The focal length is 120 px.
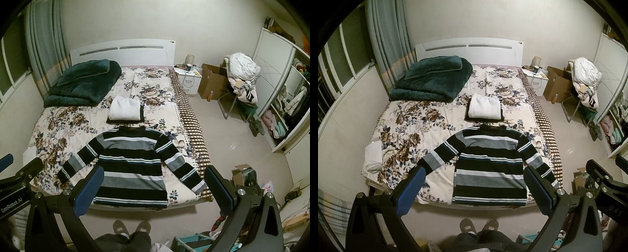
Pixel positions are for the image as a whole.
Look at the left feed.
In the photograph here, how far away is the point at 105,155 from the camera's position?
0.739 m

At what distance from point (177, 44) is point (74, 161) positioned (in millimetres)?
2011

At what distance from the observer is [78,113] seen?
0.968 m

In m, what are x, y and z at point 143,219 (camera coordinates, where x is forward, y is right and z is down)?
(0.845, -0.074, 0.785)

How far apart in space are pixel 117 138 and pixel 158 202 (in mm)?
512

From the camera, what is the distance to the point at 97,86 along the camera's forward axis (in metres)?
1.033

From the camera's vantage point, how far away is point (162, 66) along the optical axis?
1.689 metres

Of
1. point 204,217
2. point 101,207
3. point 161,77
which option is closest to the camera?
point 101,207

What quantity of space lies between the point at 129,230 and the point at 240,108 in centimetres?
258.3

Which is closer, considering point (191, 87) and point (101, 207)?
point (101, 207)

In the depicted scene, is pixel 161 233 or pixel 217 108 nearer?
pixel 161 233

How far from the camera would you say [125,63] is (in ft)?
5.364

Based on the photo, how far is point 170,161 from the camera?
2.389 feet

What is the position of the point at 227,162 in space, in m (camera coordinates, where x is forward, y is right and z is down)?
(1.224, 0.940, 0.386)

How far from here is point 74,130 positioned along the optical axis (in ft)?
2.791

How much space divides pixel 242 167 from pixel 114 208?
54.20 inches

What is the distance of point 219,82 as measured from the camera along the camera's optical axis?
1.621 m
